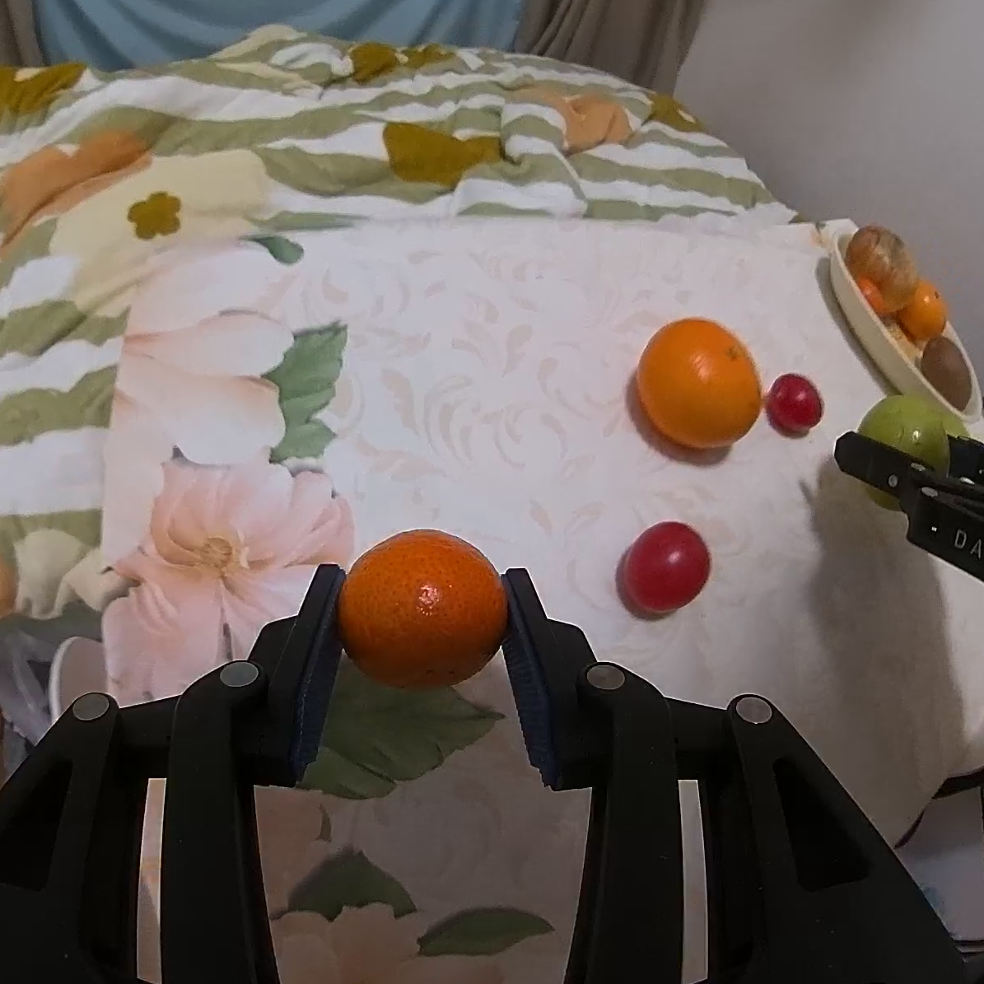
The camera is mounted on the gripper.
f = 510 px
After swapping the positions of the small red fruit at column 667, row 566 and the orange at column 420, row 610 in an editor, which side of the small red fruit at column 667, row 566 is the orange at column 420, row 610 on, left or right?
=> right
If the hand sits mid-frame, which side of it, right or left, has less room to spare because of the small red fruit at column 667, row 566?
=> right
